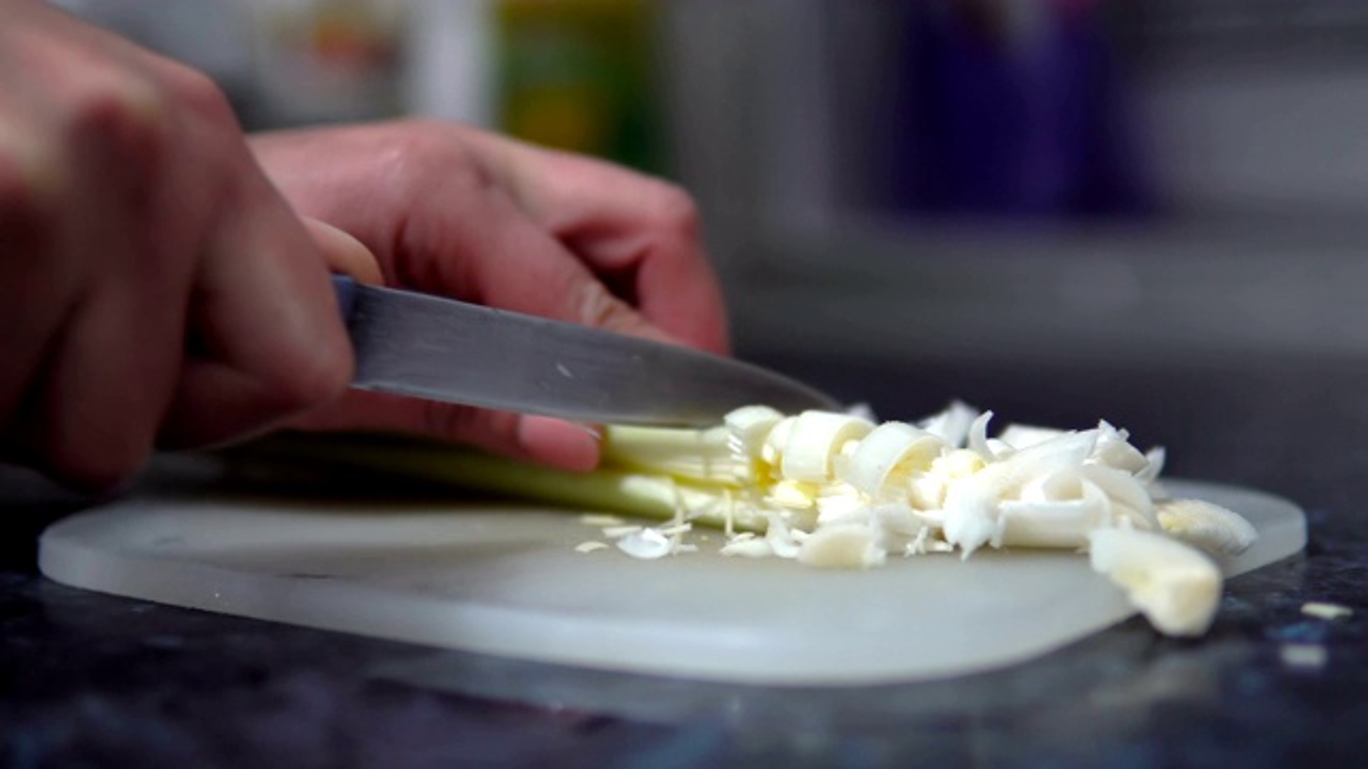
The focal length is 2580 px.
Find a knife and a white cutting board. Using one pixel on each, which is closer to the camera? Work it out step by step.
Knife: at (548, 366), depth ≈ 53.7 cm
White cutting board: at (605, 592), depth ≈ 48.0 cm
Comparison: 48.0 < 53.7
Closer to the camera: white cutting board
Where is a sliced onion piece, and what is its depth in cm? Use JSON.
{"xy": [1159, 577], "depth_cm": 46.1}
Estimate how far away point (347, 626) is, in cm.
48.1
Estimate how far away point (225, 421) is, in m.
0.475
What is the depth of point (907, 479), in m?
0.518
